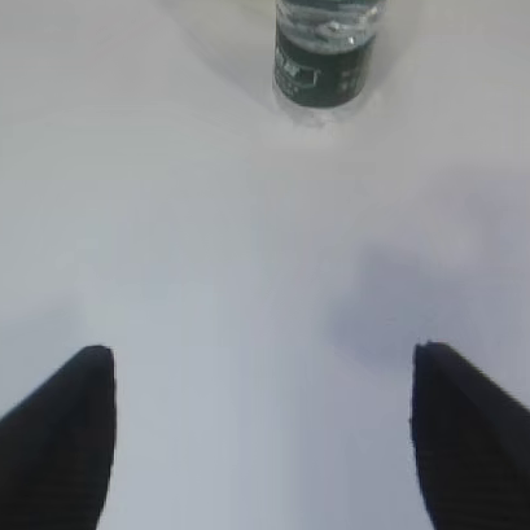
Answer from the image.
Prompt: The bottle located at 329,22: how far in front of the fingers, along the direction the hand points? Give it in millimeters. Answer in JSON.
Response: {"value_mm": 242}

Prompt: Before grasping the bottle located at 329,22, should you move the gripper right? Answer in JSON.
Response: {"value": true}

